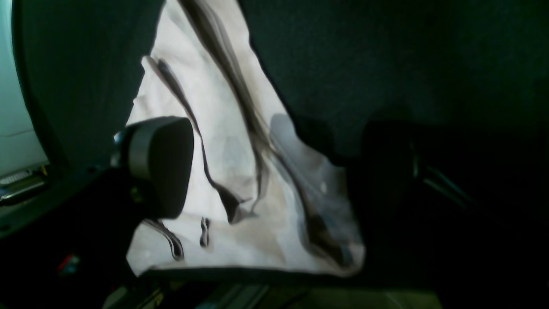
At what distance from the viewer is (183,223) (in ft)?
0.911

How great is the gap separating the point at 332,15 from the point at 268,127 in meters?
0.077

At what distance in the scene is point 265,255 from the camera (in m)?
0.217

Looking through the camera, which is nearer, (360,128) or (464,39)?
(464,39)

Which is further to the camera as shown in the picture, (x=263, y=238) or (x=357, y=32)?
(x=263, y=238)

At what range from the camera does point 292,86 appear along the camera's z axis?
145mm

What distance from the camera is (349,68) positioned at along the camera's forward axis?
0.400ft

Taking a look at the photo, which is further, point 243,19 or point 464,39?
point 243,19

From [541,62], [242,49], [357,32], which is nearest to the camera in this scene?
[541,62]

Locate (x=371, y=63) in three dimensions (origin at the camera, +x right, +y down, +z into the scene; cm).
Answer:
(4.7, -4.5, 11.5)

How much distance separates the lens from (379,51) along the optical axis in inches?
4.39

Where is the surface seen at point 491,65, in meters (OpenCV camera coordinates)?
(0.085, -0.035, 0.091)

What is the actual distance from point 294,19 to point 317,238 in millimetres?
145

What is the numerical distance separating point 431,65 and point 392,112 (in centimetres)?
2.5

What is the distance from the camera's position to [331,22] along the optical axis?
12.0 cm

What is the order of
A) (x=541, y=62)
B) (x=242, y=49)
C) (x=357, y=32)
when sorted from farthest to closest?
(x=242, y=49)
(x=357, y=32)
(x=541, y=62)

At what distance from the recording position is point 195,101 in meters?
0.190

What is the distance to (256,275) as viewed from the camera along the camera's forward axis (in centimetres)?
23.6

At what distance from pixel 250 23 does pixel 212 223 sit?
0.617ft

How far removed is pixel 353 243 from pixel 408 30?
0.125 m

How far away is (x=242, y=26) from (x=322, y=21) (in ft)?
0.180

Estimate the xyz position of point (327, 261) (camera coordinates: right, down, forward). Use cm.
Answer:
(3.8, 7.7, 16.9)

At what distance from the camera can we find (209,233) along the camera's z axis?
256 mm
